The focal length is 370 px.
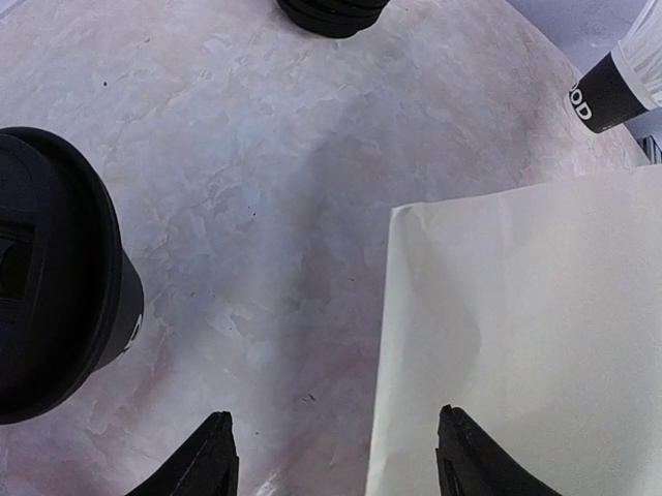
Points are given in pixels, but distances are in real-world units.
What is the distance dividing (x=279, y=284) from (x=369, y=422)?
98mm

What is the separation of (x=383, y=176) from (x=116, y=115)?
7.34 inches

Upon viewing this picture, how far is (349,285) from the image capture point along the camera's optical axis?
0.22 m

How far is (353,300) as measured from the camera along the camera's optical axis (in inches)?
8.55

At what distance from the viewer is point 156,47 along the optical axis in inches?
8.67

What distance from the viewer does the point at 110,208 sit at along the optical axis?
0.09m

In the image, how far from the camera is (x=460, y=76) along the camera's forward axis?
304 mm

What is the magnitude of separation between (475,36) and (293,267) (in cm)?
32.8

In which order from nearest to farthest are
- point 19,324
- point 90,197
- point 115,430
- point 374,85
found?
point 19,324 < point 90,197 < point 115,430 < point 374,85

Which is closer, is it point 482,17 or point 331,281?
point 331,281

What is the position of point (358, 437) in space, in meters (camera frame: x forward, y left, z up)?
(0.196, -0.016, -0.112)

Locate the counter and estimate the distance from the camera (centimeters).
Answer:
[259, 156], 22.3 centimeters

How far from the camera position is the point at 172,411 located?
0.17 metres

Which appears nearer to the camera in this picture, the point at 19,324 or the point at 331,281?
the point at 19,324

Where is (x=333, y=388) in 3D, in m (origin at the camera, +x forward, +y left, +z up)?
(0.200, -0.001, -0.080)

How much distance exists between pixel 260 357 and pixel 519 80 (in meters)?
0.38

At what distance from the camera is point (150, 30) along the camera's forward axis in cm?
22.2

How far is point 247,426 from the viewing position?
180 millimetres
